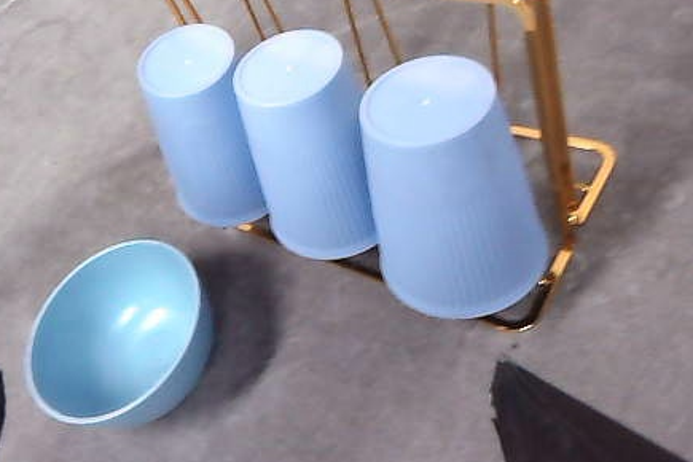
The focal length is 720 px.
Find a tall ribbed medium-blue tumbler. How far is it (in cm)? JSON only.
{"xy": [184, 70], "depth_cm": 38.7}
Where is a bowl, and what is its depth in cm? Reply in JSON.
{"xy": [120, 336], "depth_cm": 47.1}
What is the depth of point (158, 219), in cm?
54.6
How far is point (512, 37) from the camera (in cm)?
49.5
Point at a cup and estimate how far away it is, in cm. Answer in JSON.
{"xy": [461, 230], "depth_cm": 30.9}
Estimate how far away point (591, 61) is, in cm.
45.5
